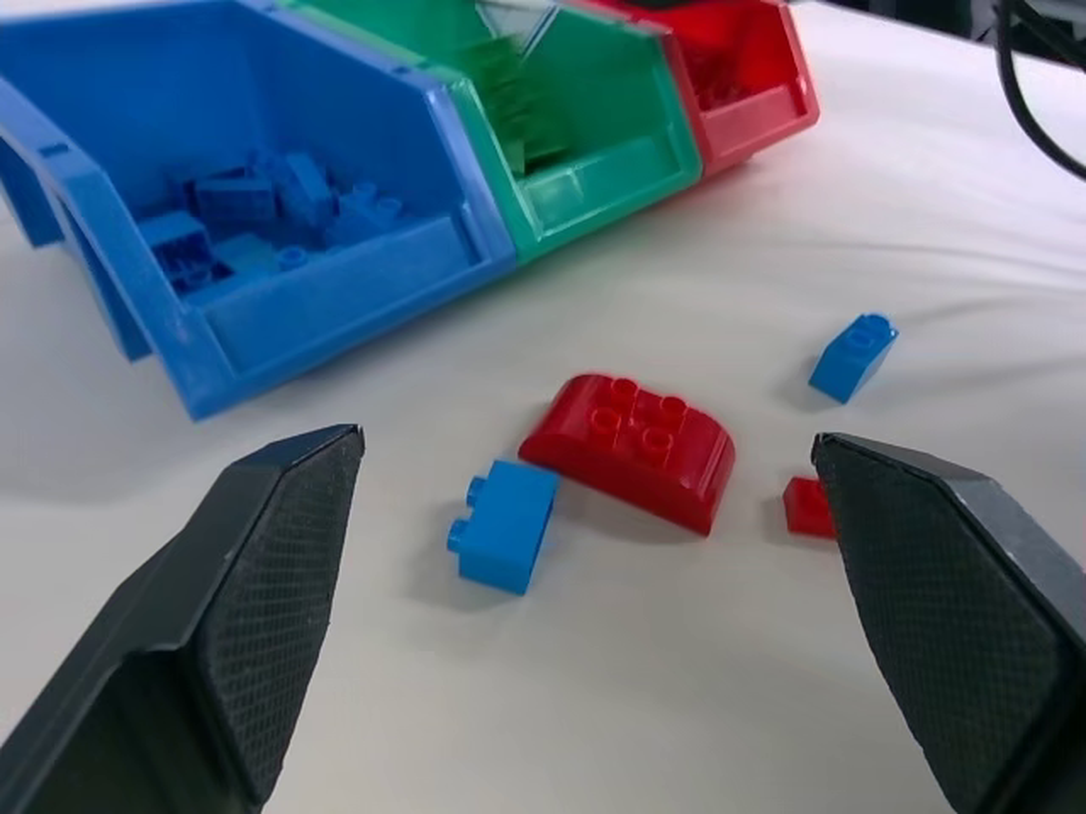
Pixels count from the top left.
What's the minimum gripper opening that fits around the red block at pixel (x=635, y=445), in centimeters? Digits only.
3.5
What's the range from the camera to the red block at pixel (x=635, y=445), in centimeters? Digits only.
20.0
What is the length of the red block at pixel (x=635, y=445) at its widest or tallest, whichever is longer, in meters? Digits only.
0.059
